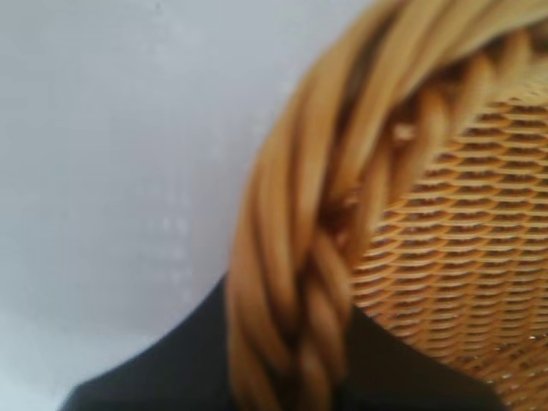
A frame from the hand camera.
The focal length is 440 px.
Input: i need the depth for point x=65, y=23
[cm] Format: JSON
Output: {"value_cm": 12.6}
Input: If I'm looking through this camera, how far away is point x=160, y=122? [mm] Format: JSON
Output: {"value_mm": 144}
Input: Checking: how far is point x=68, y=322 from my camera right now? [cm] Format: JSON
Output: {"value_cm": 15.9}
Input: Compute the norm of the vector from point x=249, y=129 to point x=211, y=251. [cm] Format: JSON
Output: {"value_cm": 4.8}
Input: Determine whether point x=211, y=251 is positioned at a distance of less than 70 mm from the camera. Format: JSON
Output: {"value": false}
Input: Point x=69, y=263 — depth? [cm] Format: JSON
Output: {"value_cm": 15.1}
